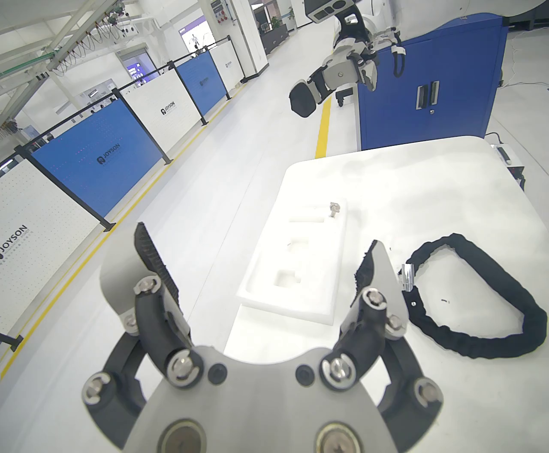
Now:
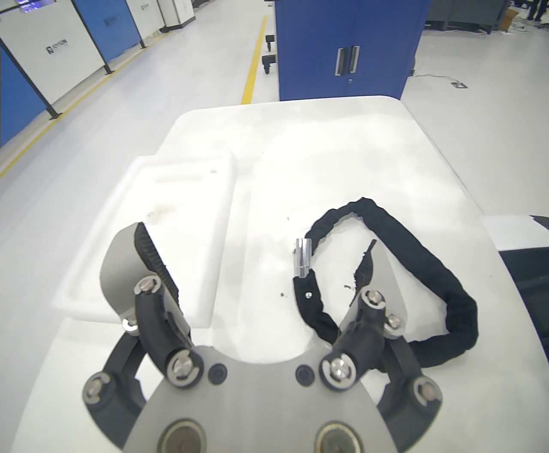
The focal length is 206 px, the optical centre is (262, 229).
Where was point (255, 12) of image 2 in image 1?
[320, 49]
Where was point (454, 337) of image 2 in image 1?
[526, 335]
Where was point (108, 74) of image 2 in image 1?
[204, 125]
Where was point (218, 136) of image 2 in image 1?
[321, 184]
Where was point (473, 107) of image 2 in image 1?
out of view
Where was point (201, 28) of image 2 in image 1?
[275, 73]
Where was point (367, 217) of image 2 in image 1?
[459, 248]
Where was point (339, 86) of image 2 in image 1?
[421, 118]
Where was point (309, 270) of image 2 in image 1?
[413, 286]
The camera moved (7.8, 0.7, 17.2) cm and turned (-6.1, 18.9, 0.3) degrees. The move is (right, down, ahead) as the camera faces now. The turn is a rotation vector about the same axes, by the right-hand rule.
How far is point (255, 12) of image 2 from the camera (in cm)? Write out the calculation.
In image 1: (320, 49)
Lens distortion: too large to triangulate
Depth ≈ 430.5 cm
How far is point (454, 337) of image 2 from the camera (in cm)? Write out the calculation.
In image 1: (526, 335)
Lens distortion: too large to triangulate
Depth ≈ 18.9 cm
